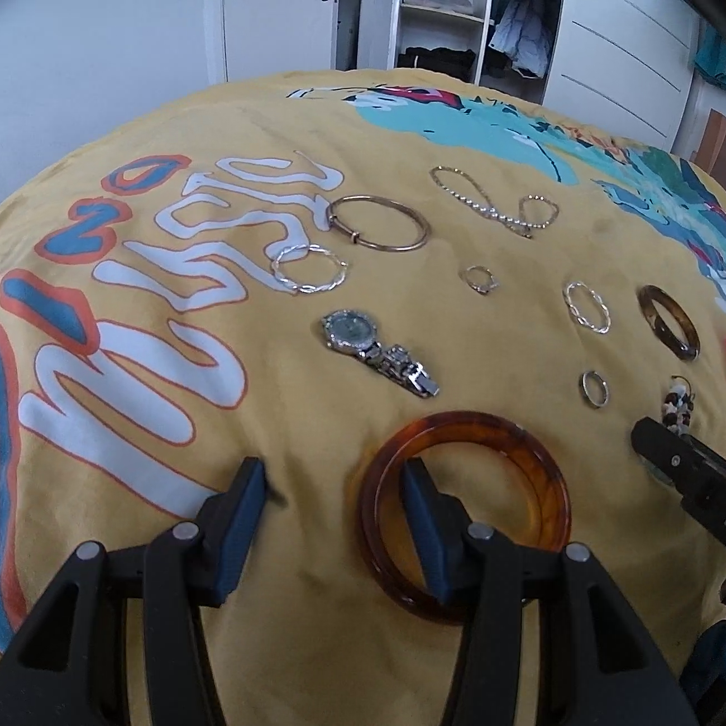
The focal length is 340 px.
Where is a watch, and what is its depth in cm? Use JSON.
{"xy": [349, 331], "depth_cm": 14.5}
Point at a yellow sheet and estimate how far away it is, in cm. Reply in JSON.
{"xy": [108, 344], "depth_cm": 12.5}
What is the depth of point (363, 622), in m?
0.08
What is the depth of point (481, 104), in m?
0.50
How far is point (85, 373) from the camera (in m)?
0.12
